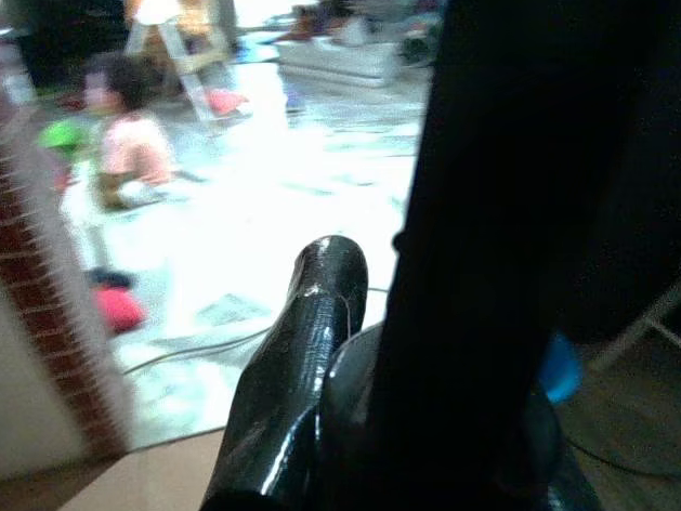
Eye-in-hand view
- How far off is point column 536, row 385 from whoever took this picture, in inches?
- about 2.4 in
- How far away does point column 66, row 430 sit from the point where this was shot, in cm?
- about 86.1 cm
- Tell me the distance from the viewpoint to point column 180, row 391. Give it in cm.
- about 107.1 cm
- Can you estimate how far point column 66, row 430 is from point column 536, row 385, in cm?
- about 102.9 cm
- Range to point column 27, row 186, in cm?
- about 60.5 cm
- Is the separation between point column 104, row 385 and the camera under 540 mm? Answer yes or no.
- no
